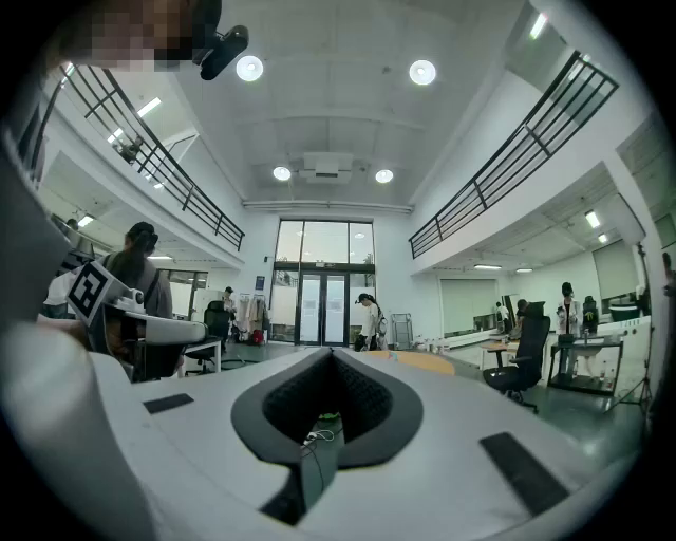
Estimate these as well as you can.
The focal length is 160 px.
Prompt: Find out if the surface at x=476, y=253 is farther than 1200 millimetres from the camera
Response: Yep.

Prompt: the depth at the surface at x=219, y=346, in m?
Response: Approx. 1.478 metres.

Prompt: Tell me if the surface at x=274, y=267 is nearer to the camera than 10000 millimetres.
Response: Yep.

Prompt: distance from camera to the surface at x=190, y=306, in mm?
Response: Approx. 4347 millimetres.

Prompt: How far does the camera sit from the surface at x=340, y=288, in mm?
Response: Approx. 4905 millimetres.

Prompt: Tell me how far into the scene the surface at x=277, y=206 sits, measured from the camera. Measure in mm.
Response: Approx. 4925 millimetres.

